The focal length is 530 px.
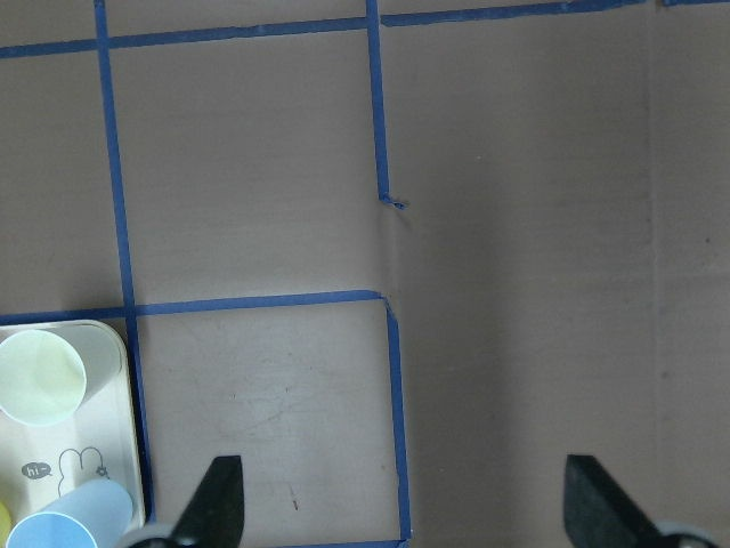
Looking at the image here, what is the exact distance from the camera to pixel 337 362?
485mm

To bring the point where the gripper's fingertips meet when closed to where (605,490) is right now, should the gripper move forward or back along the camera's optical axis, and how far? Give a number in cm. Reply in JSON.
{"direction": "back", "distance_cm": 3.5}

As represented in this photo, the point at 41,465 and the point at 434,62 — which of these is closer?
the point at 434,62

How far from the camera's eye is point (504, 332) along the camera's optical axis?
48.1 cm

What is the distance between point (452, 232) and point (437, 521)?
270mm

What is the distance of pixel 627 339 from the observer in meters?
0.480

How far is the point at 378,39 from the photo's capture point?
18.24 inches

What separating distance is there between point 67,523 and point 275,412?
211 millimetres

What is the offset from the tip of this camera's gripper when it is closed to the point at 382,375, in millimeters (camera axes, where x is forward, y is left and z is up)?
(325, -1, -33)

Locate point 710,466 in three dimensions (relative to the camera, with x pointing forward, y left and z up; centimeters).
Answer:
(48.9, -31.7, -17.6)

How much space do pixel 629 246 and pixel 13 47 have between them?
578 millimetres

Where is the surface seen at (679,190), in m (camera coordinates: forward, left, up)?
(0.470, -0.277, 0.077)

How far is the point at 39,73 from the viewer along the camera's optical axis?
0.469m

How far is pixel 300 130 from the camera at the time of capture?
470 mm

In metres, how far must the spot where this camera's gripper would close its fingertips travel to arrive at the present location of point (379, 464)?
0.352

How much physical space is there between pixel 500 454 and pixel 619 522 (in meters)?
0.398

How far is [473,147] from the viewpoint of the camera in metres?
0.469

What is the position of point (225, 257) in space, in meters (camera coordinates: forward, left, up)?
(0.480, 0.129, 0.017)

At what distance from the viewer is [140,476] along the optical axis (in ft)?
1.614

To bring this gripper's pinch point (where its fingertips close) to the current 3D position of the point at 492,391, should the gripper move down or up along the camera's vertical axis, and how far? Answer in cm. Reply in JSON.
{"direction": "down", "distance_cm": 4.8}

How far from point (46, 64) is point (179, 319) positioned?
255 millimetres

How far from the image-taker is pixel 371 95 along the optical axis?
467mm

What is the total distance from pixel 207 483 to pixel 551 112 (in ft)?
1.440
